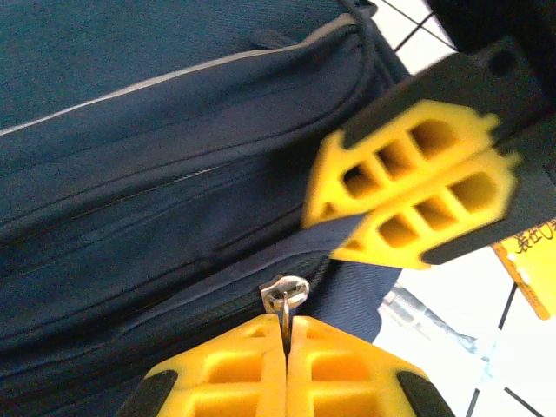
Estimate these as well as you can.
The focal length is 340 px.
camera depth of the spot at pixel (492, 91):
8 cm
camera depth of the spot at pixel (430, 96):
9 cm
camera depth of the spot at pixel (324, 303):
11 cm
camera depth of the spot at pixel (480, 254):
27 cm
camera depth of the spot at pixel (432, 111):
9 cm
